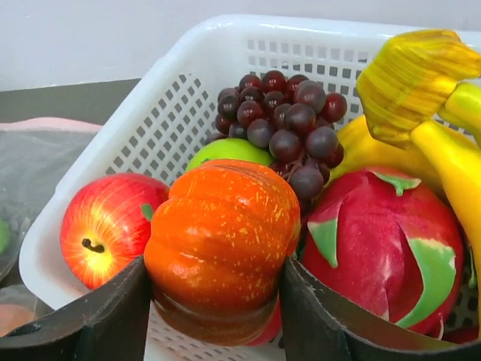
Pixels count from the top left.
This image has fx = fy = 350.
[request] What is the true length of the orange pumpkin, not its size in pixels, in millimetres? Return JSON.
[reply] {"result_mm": 71}
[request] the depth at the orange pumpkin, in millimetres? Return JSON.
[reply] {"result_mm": 117}
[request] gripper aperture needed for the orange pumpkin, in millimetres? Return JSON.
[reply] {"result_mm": 50}
